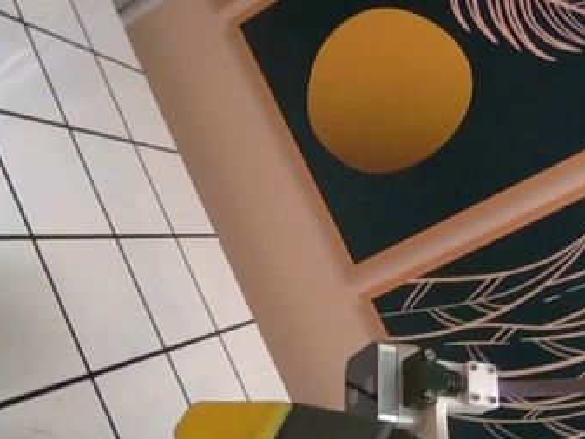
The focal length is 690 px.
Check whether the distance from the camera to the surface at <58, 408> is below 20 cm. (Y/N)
N
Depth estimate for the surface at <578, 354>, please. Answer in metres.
About 0.676 m
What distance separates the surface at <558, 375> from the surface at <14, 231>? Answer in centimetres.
About 52.8 cm
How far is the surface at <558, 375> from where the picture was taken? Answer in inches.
About 26.8 in
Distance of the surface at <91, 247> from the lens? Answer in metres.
About 0.517 m
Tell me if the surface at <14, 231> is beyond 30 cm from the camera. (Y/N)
Y
